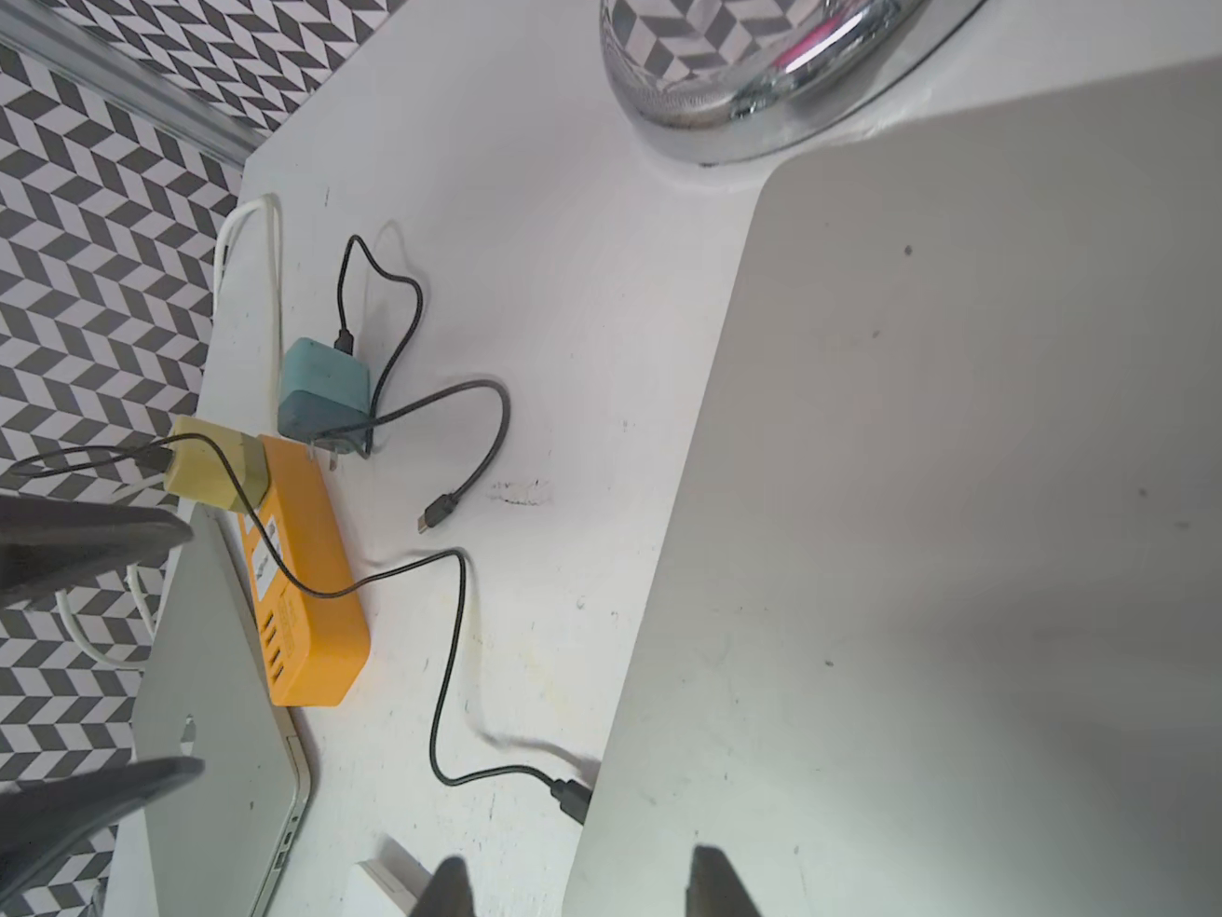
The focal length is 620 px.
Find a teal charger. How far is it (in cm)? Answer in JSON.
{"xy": [324, 379], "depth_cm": 31.9}
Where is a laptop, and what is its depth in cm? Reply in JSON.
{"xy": [219, 826], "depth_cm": 37.7}
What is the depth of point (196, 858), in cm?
39.3
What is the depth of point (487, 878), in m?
0.221
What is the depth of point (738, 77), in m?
0.174
